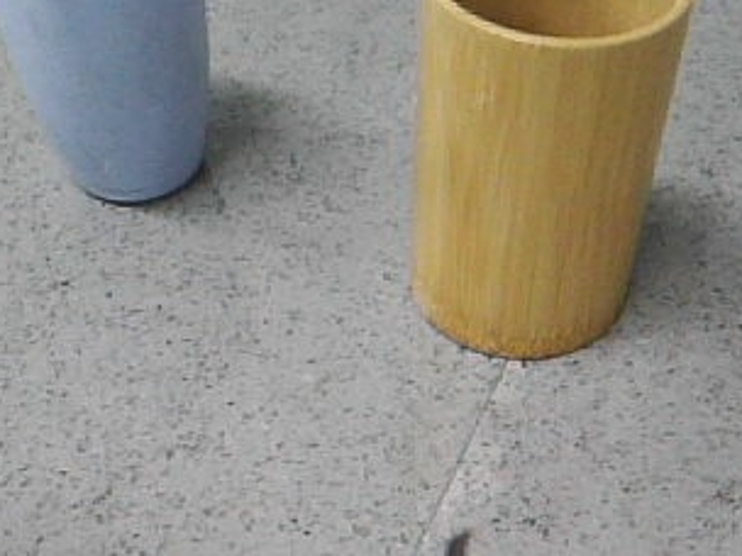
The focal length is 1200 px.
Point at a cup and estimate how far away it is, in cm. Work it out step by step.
Position in the image: (101, 28)
Opposite edges: (7, 44), (207, 26)
Apparent size = √((207 − 7)² + (44 − 26)²) = 201 px
Real size ≈ 6.9 cm
Distance from the camera = focal length × real size ÷ apparent size = 1200 × 6.9 ÷ 201 = 41.2 cm
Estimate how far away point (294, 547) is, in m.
0.373
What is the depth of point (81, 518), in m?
0.380
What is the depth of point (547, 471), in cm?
39.4
